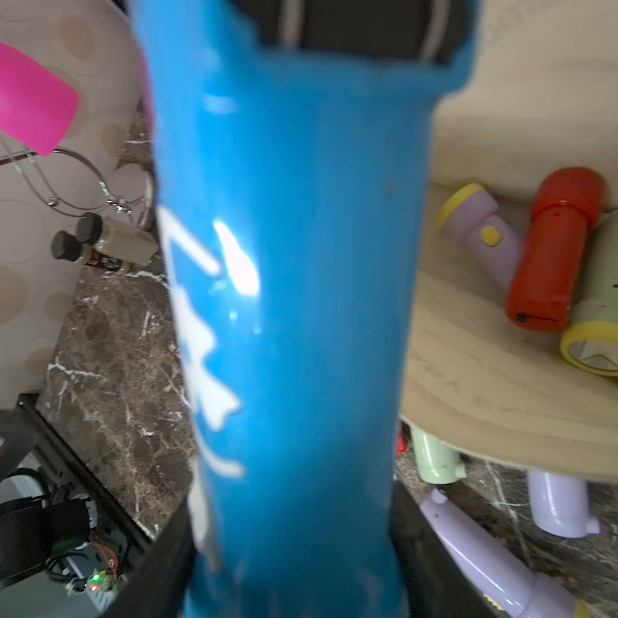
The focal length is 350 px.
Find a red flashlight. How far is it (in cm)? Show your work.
Position in the image: (568, 204)
Endpoints: (530, 329), (580, 167)
Apparent size = √((580 - 530)² + (329 - 167)²) = 170 px
Physical size ≈ 12.3 cm
Depth = focal length × physical size / apparent size = 350 × 12.3 / 170 = 25.3 cm
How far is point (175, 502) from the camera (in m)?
0.46
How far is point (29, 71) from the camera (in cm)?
35.9
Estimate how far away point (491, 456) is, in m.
0.12
